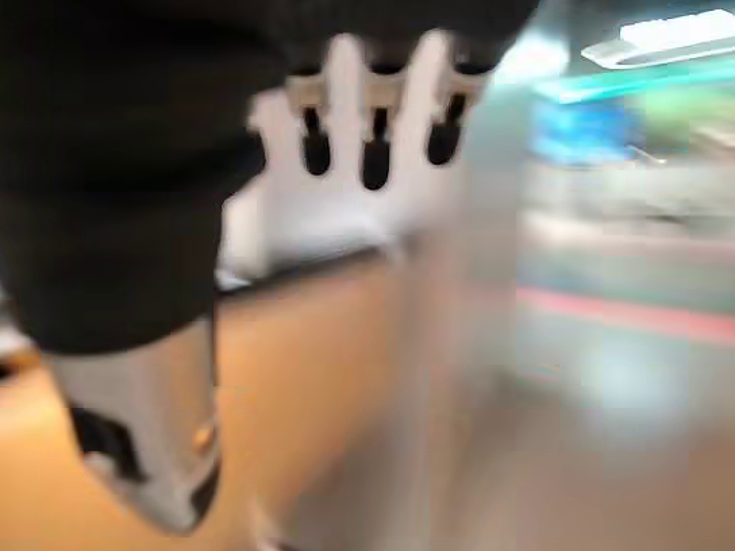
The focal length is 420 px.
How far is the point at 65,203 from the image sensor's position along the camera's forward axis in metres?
0.091

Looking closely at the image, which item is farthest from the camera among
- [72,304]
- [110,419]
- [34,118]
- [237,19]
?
[110,419]

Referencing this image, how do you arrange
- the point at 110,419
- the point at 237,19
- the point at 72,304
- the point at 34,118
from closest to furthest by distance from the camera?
the point at 237,19
the point at 34,118
the point at 72,304
the point at 110,419

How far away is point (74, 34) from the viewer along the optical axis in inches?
2.67

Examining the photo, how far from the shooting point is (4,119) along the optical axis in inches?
2.96

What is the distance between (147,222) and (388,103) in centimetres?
11.5

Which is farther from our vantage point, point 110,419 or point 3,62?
point 110,419

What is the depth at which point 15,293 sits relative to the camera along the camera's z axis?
0.366 feet

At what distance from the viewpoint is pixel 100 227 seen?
98 mm

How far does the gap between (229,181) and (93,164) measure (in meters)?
0.032

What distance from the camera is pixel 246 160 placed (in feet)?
0.368

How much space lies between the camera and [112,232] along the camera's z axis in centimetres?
10.0

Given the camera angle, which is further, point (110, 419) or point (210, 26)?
point (110, 419)

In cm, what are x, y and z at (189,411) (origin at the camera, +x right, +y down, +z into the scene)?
(-7.5, 5.7, 17.3)

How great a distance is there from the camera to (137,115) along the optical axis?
0.081 m

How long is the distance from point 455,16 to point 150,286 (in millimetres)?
102

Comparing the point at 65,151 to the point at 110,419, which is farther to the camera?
the point at 110,419

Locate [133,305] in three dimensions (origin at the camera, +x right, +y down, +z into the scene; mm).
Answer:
(-70, 9, 123)

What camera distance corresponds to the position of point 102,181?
0.299ft

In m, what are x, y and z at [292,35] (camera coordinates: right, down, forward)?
(-0.014, -0.044, 0.078)

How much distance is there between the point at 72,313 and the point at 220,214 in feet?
0.175

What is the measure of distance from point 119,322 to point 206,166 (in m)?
0.059

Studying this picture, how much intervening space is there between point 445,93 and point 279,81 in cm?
8.4
